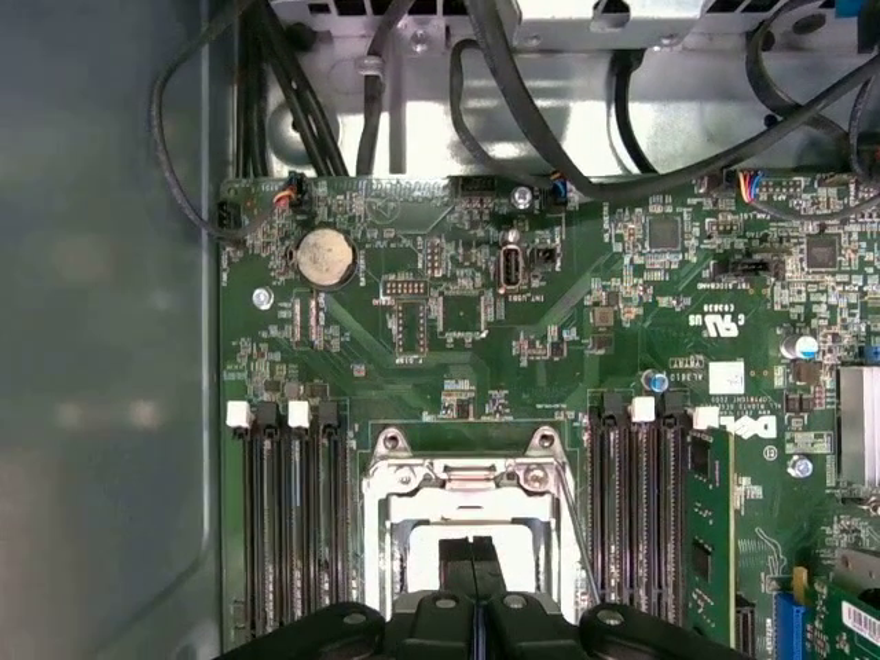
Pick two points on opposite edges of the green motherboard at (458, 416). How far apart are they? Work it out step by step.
Physical span ≈ 21.7 cm
Edges: (227, 416), (839, 416)
Span in the image = 839 − 227 = 612 px
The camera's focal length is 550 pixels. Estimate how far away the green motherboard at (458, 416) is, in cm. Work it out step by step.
Distance = focal length × physical span / span in the image = 550 × 21.7 / 612 = 19.5 cm
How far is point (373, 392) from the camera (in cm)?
19.8
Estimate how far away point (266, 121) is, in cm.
21.6
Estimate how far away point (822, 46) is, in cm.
21.3
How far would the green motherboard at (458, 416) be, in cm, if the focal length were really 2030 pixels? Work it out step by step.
Distance = focal length × physical span / span in the image = 2030 × 21.7 / 612 = 72.0 cm
